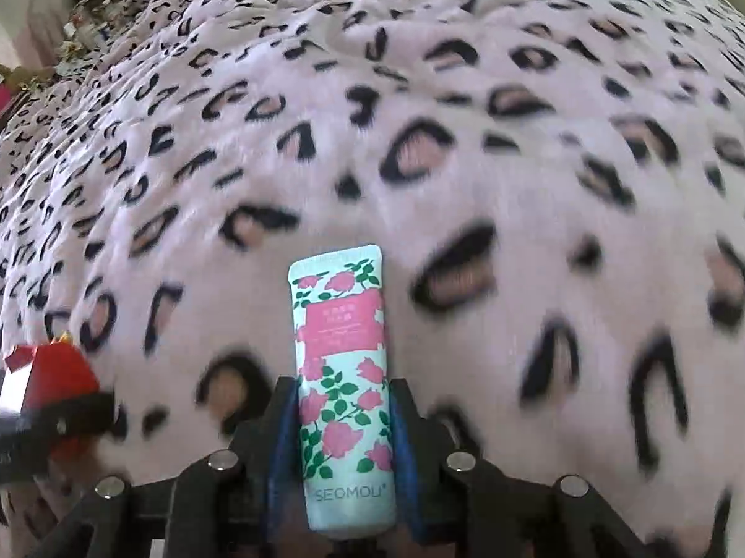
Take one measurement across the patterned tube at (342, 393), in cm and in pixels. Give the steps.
Physical size ~ 2.7 cm
Opposite edges: (299, 396), (388, 391)
Size in the image = sqrt((388 - 299)**2 + (396 - 391)**2) = 89 px
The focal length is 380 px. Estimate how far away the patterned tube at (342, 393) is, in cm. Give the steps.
Depth = focal length * physical size / size in the image = 380 * 2.7 / 89 = 11.5 cm
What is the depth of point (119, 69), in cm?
49.9
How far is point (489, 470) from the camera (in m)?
0.073
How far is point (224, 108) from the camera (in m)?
0.246
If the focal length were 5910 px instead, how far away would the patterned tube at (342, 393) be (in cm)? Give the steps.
Depth = focal length * physical size / size in the image = 5910 * 2.7 / 89 = 179.3 cm
